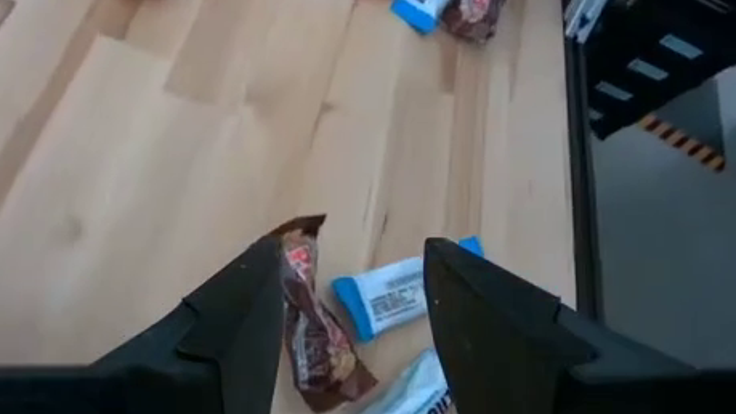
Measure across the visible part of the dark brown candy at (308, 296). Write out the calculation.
Physical size ≈ 8.5 cm
Opposite edges: (285, 224), (342, 403)
Size in the image = √((342 − 285)² + (403 − 224)²) = 188 px
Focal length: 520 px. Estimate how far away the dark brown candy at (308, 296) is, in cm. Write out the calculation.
Depth = focal length × physical size ÷ size in the image = 520 × 8.5 ÷ 188 = 23.5 cm
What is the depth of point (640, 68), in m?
0.562
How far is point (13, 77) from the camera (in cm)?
26.0
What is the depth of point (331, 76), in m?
0.329
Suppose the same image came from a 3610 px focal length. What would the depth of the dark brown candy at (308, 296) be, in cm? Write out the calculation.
Depth = focal length × physical size ÷ size in the image = 3610 × 8.5 ÷ 188 = 163.2 cm
